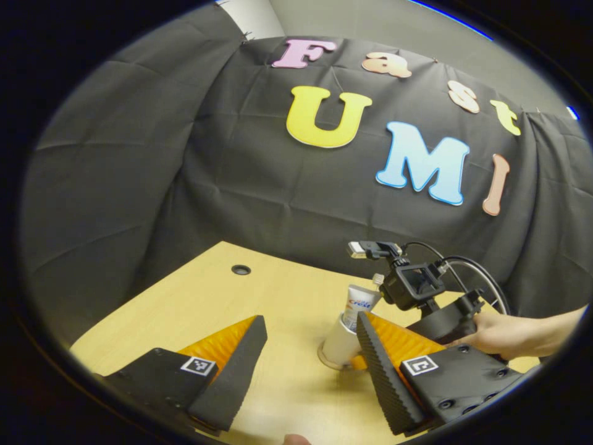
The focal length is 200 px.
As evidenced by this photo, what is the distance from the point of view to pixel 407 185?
0.752 m

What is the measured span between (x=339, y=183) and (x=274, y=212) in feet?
1.020

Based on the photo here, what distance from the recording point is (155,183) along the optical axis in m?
0.768

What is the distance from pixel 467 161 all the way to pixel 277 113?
97.1 centimetres

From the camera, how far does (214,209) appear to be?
0.894m

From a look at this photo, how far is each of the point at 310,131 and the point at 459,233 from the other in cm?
89.7

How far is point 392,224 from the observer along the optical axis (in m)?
0.778

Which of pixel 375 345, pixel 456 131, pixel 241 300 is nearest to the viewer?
pixel 375 345

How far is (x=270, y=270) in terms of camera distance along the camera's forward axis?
0.648 meters

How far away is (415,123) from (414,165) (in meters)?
0.256

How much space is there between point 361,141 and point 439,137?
42.6 cm

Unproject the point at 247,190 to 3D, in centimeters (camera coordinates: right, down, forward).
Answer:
(-22.1, -16.5, 85.6)

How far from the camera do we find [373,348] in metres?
0.087

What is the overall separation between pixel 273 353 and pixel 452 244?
90.8 cm

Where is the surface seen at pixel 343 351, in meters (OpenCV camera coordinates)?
(0.083, 0.278, 0.291)

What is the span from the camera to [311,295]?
0.544 metres

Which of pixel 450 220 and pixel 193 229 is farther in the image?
pixel 193 229

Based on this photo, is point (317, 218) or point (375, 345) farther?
point (317, 218)

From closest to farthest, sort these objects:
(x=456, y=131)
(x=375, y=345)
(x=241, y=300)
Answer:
1. (x=375, y=345)
2. (x=241, y=300)
3. (x=456, y=131)

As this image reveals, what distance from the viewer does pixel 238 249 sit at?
2.410ft

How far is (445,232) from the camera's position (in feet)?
2.390

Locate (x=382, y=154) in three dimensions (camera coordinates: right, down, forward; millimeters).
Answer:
(367, -341, 762)

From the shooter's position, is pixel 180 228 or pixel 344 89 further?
pixel 180 228
